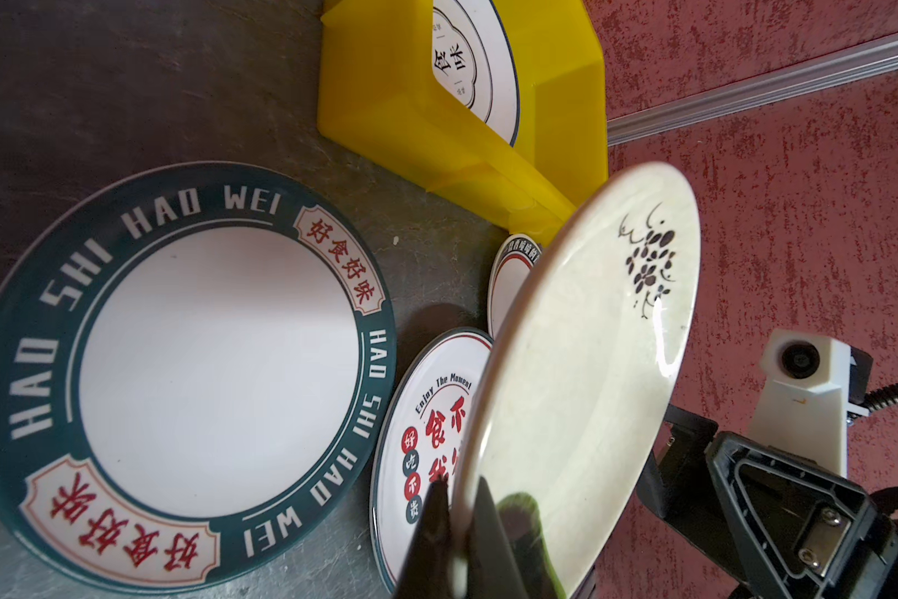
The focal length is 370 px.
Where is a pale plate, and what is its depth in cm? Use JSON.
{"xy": [183, 356], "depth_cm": 16.7}
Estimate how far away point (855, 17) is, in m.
0.474
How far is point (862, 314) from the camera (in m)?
0.512
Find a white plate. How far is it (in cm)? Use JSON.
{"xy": [426, 423], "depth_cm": 30.1}
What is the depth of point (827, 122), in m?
0.554
